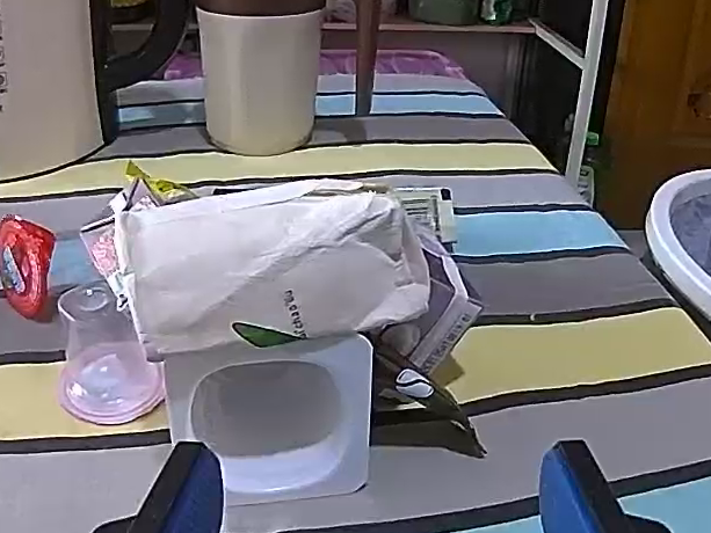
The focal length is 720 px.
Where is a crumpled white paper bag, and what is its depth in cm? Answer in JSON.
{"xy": [268, 260], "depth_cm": 19.4}
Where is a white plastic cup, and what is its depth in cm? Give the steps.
Pixel: (280, 422)
Opposite edges: (170, 433), (372, 410)
Apparent size = sqrt((372 - 170)^2 + (433 - 410)^2) = 203 px
Actual size ≈ 6.3 cm
Distance from the camera = focal length * actual size / apparent size = 720 * 6.3 / 203 = 22.3 cm
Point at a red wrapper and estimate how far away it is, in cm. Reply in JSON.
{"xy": [24, 254], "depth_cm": 28.6}
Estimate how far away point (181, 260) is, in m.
0.190
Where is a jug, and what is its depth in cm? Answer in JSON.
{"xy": [268, 39], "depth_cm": 41.8}
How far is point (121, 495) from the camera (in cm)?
22.0
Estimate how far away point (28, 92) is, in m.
0.398
